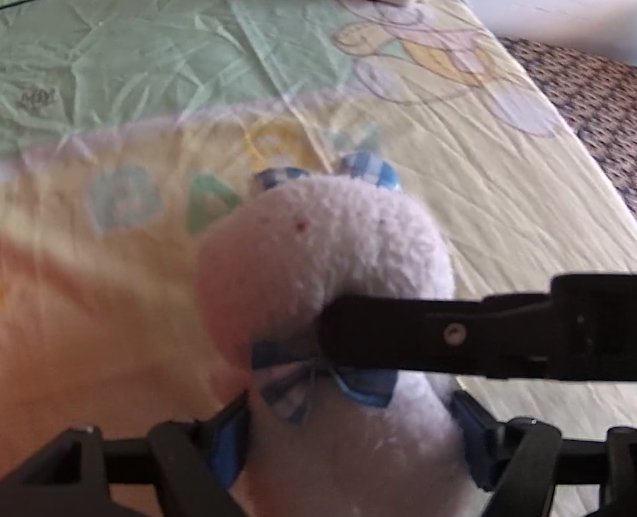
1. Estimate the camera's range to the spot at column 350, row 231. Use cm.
11.3 cm.
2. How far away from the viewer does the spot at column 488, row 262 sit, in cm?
22.7 cm.
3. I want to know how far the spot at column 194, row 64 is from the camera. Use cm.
27.9 cm.
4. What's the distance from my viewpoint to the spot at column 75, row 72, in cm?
26.4 cm.
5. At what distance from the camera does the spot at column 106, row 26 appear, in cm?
29.6 cm.
